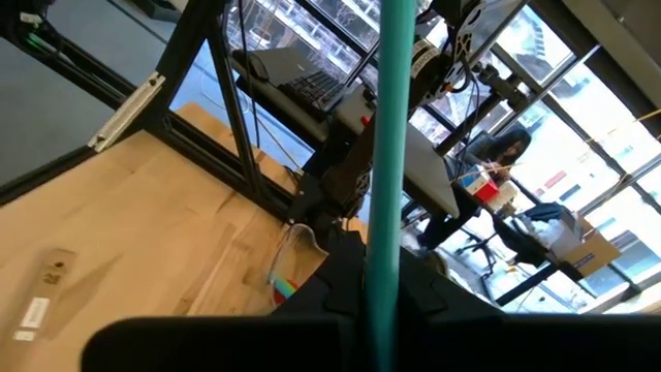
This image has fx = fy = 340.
Query: Find the distance between the thin teal shaft at pixel <390, 207> and the camera. I need it in m.
Result: 0.07 m
Query: Tell me the distance from the viewpoint to the spot at <18, 36>. I need it in m.
Result: 0.54 m
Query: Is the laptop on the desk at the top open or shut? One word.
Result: Open
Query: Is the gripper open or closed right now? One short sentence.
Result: I can't tell for sure, since the jaw tips aren't clearly visible.
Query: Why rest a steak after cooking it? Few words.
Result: So it keeps its juices
Query: What is the distance between the camera and the spot at <312, 206> (m)?
Result: 0.68 m
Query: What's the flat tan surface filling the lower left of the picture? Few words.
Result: A wooden tabletop
